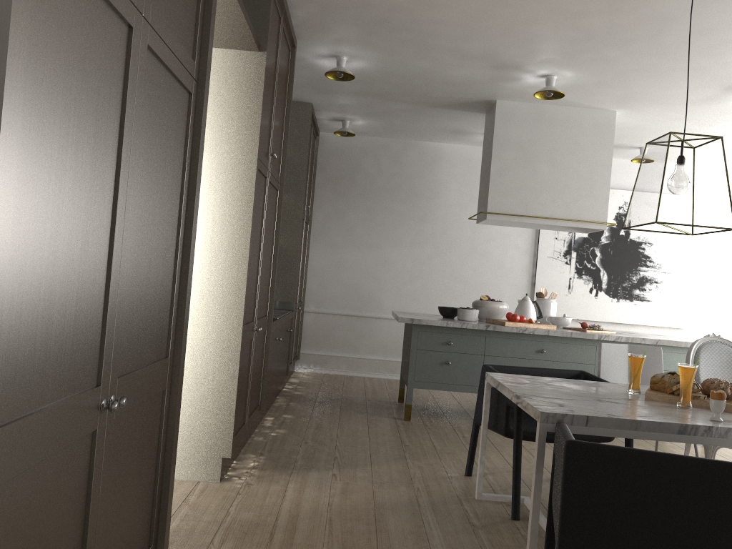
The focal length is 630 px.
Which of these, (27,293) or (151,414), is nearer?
(27,293)

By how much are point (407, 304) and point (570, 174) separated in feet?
7.17

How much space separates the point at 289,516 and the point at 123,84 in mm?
1810

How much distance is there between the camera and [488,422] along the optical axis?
9.90 ft

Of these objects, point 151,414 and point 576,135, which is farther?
point 576,135

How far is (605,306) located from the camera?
247 inches

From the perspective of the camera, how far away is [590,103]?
15.1ft

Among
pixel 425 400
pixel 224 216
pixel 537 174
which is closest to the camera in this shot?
pixel 224 216

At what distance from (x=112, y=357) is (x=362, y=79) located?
3.55m

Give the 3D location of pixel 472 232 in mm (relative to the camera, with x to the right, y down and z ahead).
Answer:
(1062, -416, 6300)

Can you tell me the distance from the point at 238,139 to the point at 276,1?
795mm

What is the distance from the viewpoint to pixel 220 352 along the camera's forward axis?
2.83 meters

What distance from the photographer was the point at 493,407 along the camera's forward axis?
2.98 meters

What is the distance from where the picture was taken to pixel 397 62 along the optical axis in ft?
13.4

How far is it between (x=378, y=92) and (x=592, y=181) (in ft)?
5.68

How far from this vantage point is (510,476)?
10.9ft

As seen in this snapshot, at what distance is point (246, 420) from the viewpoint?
10.9 feet

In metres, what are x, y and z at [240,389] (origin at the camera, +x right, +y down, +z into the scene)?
(-0.61, 0.57, 3.10)

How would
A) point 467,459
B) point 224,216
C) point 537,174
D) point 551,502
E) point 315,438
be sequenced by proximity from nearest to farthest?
point 551,502 < point 224,216 < point 467,459 < point 315,438 < point 537,174

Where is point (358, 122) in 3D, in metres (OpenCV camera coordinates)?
(-0.07, -1.38, 5.77)

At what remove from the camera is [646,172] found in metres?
2.57

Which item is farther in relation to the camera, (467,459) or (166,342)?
(467,459)

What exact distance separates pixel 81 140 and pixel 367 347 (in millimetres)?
5250
